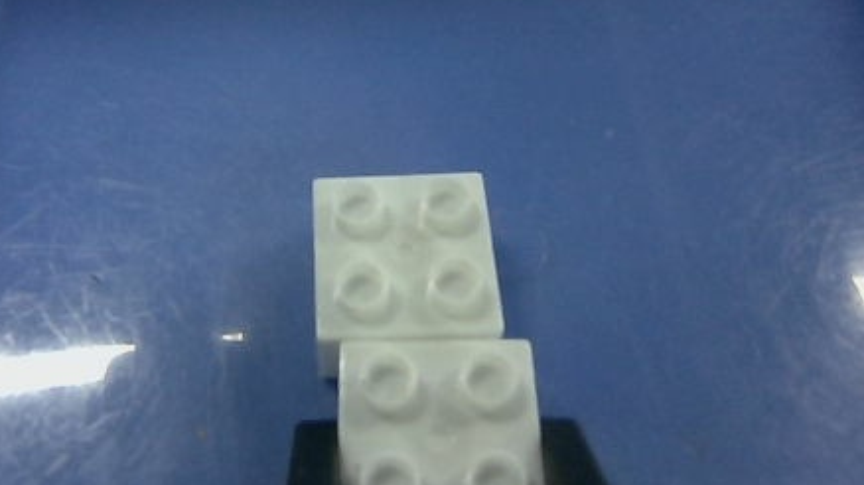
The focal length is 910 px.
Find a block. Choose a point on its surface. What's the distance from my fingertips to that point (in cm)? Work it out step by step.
Where the fingertips would meet: at (438, 484), depth: about 16.0 cm
Block: at (440, 472), depth: about 13.9 cm
Ahead = object depth - fingertip depth = 13.9 - 16.0 = -2.1 cm
Right of the fingertips: about -0.1 cm
Down from the fingertips: about -0.9 cm
Distance = sqrt(ahead^2 + right^2 + down^2) = sqrt((-2.1)^2 + (-0.1)^2 + (-0.9)^2) = 2.3 cm
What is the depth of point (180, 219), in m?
0.186
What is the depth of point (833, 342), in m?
0.175
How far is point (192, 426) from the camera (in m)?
0.163
